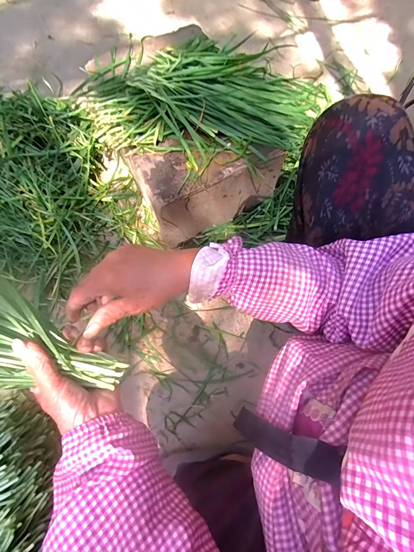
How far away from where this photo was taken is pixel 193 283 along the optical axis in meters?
0.287

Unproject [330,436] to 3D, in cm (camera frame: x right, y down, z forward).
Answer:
(10.0, 13.1, 23.8)

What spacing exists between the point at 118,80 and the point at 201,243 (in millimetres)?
394

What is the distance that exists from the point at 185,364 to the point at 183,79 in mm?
573

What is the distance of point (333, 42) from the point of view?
101.2 cm

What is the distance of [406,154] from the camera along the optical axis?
0.320 metres

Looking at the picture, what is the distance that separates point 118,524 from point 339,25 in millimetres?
1428

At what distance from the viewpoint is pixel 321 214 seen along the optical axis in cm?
36.8

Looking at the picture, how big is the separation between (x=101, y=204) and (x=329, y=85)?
0.792 m

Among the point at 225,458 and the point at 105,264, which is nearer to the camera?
the point at 105,264

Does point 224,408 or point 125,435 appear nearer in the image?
point 125,435

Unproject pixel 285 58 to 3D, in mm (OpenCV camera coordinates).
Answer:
(249, -694, 934)

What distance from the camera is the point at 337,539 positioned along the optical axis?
21.9 cm

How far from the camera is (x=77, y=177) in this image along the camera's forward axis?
770mm

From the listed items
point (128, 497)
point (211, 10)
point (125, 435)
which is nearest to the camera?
point (128, 497)

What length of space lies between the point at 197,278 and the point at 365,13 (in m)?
1.351

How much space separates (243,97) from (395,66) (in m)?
0.773

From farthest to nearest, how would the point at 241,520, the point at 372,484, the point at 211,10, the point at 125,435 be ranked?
the point at 211,10, the point at 241,520, the point at 125,435, the point at 372,484

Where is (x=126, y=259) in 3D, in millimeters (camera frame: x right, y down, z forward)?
(-80, -16, 290)

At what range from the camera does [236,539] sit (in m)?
0.311

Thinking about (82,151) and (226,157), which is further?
(82,151)

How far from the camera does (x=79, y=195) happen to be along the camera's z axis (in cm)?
76.6

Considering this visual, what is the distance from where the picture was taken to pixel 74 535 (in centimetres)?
23.4
